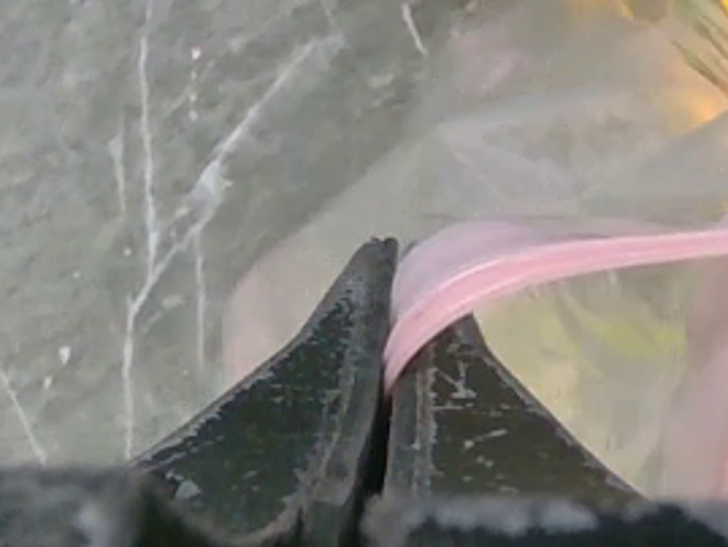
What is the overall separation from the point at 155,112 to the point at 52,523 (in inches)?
19.90

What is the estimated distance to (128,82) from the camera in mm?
529

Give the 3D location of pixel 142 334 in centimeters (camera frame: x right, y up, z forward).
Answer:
(-9.2, -2.4, 50.9)

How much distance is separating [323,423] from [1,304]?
43.9 centimetres

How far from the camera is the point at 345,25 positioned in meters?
0.546

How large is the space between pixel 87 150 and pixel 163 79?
0.046 meters

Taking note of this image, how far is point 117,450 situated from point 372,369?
16.28 inches

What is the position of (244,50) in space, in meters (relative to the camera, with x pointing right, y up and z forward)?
(-0.054, 0.104, 0.538)

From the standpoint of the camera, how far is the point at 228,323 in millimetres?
501

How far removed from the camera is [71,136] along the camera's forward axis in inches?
20.52

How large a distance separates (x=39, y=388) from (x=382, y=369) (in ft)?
1.378

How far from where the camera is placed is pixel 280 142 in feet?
1.743

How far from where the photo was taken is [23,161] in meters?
0.517

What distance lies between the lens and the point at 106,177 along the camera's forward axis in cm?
52.0

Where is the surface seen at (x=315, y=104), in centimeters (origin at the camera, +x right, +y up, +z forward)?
(-2.2, 7.8, 53.6)

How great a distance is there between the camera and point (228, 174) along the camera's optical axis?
526 millimetres

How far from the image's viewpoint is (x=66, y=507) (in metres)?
0.036
